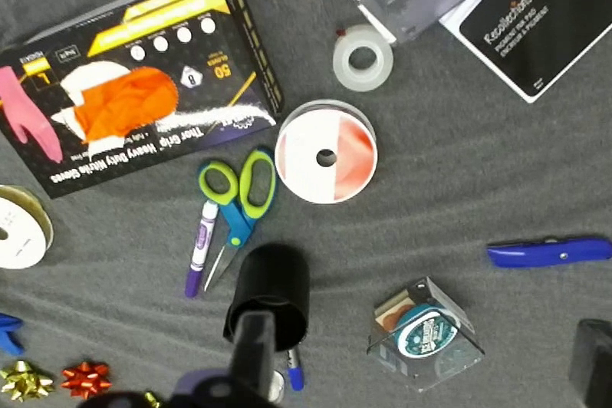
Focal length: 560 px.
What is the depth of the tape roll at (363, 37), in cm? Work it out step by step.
True size: about 5.5 cm
Edges: (339, 37), (383, 81)
Size in pixels = sqrt((383 - 339)^2 + (81 - 37)^2) = 62 px
Distance from the camera = focal length * true size / size in pixels = 560 * 5.5 / 62 = 49.7 cm
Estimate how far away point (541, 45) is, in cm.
49.6
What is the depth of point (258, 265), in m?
0.616
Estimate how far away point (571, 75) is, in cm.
52.3
